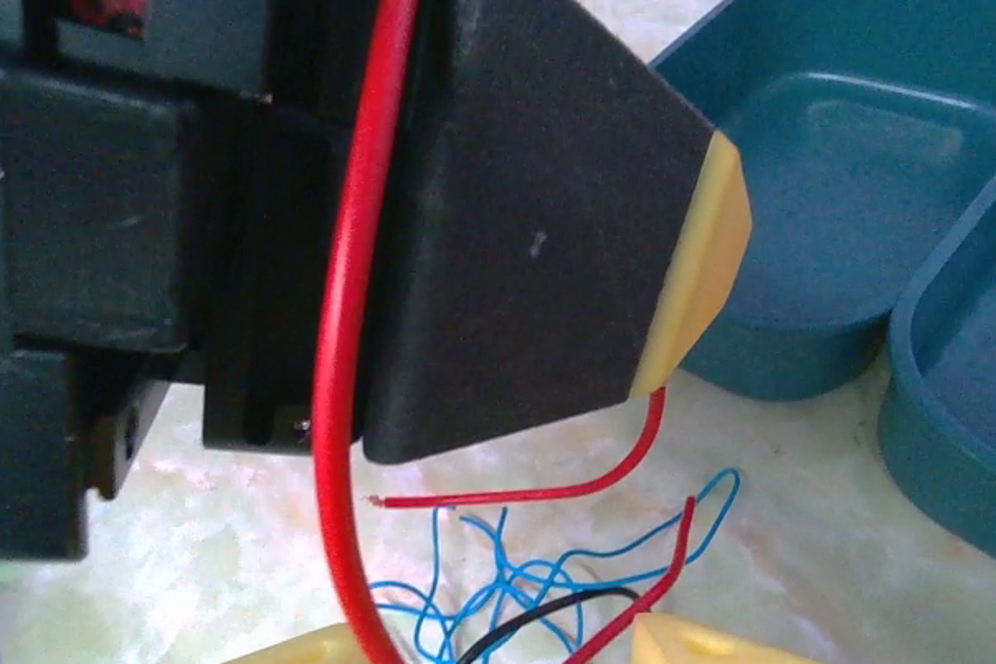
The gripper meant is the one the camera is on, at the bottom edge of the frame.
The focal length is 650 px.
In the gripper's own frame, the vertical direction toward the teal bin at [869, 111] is up.
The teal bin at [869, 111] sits 37.9 cm from the gripper's fingertips.
